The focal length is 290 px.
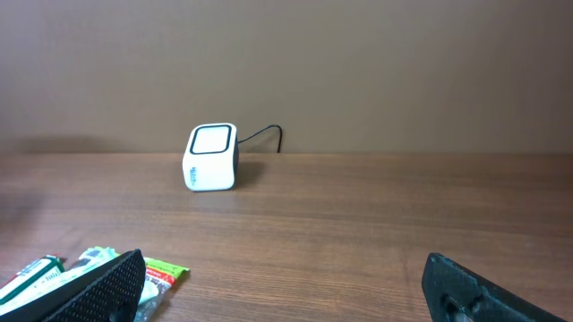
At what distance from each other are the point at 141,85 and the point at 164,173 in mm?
206

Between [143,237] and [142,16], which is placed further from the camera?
[142,16]

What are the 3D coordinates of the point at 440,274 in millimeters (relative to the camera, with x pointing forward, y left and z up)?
(85, -46, -34)

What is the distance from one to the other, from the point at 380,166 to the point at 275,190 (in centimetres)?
21.0

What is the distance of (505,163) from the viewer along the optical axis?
20.75 inches

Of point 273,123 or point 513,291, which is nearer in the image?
point 513,291

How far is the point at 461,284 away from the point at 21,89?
94.1cm

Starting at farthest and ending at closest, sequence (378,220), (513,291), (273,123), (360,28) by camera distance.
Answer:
(273,123) > (360,28) > (378,220) > (513,291)

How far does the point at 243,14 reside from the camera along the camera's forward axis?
0.534 m

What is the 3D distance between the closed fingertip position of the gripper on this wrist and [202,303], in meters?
0.252

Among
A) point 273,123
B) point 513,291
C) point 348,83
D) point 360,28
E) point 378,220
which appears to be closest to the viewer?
point 513,291

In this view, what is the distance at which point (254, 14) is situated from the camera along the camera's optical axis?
53.1cm

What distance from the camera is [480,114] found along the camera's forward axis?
541mm

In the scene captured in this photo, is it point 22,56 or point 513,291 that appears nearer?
point 513,291

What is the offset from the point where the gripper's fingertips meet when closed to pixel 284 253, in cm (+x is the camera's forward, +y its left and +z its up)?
(26.7, -0.1, -8.2)

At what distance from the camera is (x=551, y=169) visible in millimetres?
497

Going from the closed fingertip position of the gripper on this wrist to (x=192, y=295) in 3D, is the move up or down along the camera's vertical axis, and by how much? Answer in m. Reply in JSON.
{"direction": "down", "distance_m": 0.112}

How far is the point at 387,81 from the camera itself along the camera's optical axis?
54.4cm

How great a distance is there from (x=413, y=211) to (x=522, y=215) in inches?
5.60

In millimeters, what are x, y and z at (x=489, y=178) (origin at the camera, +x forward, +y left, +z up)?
(484, -345, -31)

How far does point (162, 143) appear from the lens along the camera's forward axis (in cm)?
69.6

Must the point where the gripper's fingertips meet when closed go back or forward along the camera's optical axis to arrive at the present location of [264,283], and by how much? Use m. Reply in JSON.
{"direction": "forward", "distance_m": 0.226}

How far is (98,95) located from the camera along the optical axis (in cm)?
66.7

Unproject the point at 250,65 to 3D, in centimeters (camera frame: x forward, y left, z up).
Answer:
(57.5, 6.7, 18.7)

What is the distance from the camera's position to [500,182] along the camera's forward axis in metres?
0.473

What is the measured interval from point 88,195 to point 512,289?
2.120 ft

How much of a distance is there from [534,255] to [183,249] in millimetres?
422
